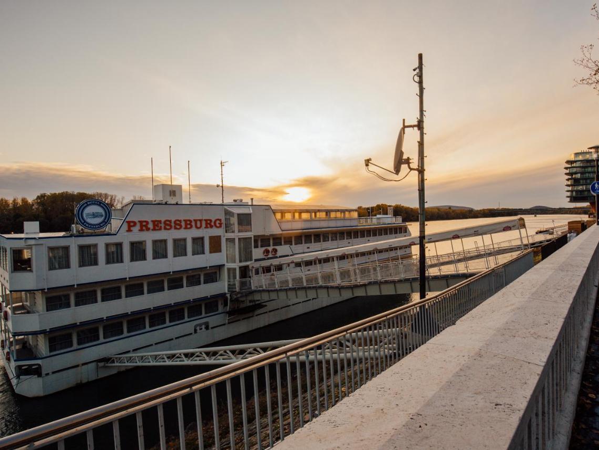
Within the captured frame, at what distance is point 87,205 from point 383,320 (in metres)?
19.3

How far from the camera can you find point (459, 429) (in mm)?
1959

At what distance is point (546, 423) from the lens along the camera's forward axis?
2605 mm

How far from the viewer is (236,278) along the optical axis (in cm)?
2520

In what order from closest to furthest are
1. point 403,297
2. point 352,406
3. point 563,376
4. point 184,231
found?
point 352,406 → point 563,376 → point 184,231 → point 403,297

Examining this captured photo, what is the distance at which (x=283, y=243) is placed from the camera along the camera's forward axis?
1203 inches

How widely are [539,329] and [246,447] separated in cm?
305

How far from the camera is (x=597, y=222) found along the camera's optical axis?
24.3 m

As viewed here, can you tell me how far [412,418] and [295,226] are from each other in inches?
1157

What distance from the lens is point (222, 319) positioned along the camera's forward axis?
25.1 meters

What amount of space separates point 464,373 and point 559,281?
4.16 m

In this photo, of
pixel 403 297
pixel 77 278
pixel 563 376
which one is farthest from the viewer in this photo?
pixel 403 297

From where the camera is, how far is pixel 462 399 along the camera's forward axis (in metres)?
2.28

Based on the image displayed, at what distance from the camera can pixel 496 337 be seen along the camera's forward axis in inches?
131

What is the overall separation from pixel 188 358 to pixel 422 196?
51.3 feet

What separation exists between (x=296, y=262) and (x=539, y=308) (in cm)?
2527

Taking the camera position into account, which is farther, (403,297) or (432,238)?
(403,297)

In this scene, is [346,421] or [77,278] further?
[77,278]

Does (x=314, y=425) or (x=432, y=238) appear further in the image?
(x=432, y=238)

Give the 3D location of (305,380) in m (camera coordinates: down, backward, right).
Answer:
(7.41, -16.59, 0.29)

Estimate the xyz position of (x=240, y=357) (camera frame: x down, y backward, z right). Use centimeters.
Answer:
(634, -1667, -280)

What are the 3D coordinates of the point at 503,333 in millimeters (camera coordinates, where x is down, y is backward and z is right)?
(1084, -3411, 2050)

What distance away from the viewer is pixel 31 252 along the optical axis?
17.9m
